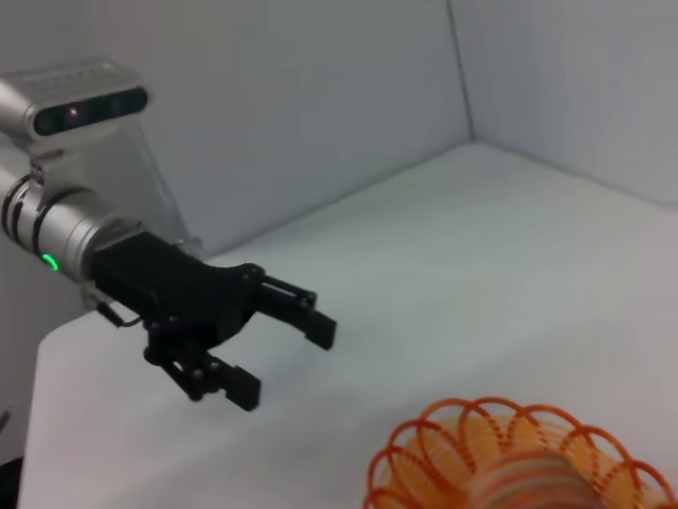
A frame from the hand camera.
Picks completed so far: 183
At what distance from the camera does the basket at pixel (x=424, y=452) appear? About 38.7cm
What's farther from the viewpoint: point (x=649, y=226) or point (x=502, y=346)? Point (x=649, y=226)
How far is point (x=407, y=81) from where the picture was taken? About 78.6cm
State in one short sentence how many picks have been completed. So far, 183 picks have been completed.
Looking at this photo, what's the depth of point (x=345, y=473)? About 41.1cm
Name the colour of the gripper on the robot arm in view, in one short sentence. The gripper is black.
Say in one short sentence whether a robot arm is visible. Yes, a robot arm is visible on the left.
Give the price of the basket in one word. Unknown
